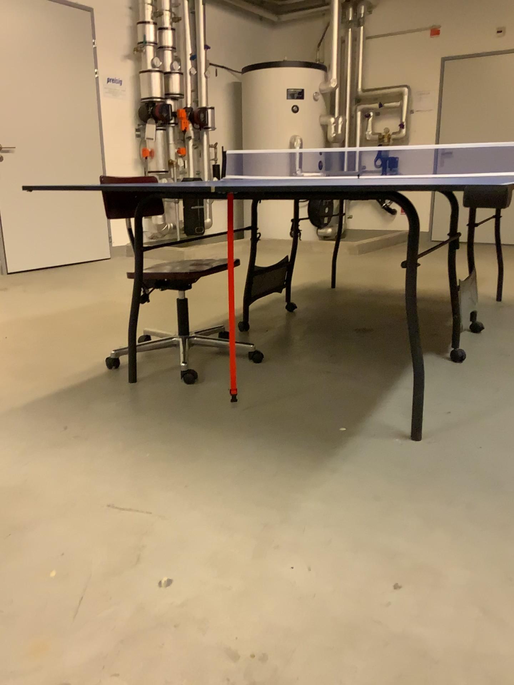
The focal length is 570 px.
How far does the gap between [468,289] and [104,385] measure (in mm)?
1799

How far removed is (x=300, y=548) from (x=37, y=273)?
13.7ft

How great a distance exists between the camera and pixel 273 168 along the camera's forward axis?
2910 millimetres

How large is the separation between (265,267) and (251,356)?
766mm

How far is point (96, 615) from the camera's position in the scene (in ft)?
3.41

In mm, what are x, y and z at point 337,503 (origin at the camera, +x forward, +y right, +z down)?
(1390, 199, 411)

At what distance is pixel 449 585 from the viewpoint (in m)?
1.10

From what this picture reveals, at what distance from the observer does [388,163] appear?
2674 mm

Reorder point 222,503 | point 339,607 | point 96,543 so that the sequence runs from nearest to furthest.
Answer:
point 339,607, point 96,543, point 222,503

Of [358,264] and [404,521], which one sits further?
[358,264]

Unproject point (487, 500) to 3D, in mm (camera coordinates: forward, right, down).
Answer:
(1394, 567, 406)

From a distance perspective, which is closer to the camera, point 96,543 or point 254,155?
point 96,543

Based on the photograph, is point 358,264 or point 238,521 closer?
point 238,521

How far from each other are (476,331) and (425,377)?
25.6 inches

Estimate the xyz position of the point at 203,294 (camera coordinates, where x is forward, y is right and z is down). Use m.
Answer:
(3.20, -0.30, -0.23)

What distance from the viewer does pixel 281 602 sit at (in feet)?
3.49

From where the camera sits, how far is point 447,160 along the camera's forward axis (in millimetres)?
2557

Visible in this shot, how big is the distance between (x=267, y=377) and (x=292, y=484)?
0.81 m

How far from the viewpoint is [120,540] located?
1.25 meters

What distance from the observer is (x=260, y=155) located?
9.88 ft

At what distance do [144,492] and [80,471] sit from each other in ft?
0.73

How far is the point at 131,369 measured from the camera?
2.26m

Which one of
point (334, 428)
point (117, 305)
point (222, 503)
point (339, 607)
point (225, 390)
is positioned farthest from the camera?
point (117, 305)
